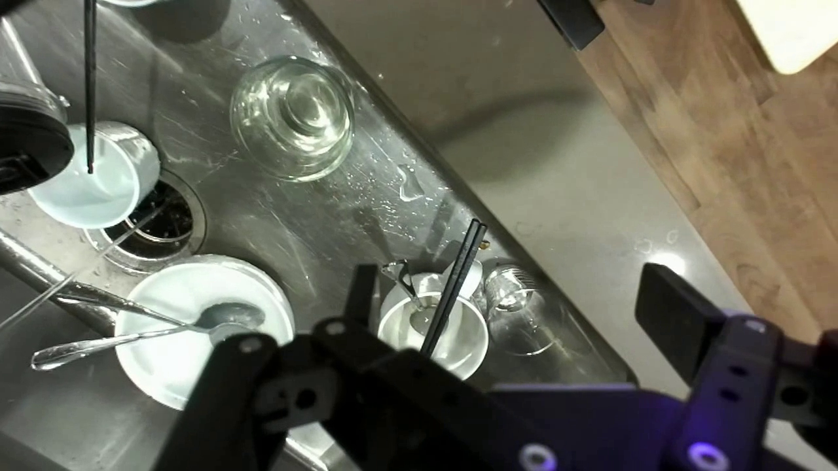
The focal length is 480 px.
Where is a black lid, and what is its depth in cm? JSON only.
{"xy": [36, 144], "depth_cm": 32.9}
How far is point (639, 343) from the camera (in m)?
0.349
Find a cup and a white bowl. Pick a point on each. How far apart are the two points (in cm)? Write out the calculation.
Cup: at (88, 201), depth: about 43.1 cm
White bowl: at (207, 280), depth: about 46.4 cm
Difference in the image plane: about 11.8 cm
Depth difference = 46.4 - 43.1 = 3.3 cm
Straight-line distance = sqrt(difference in the image plane^2 + depth difference^2) = sqrt(11.8^2 + 3.3^2) = 12.3 cm
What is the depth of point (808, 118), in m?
1.238
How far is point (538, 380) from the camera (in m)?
0.566
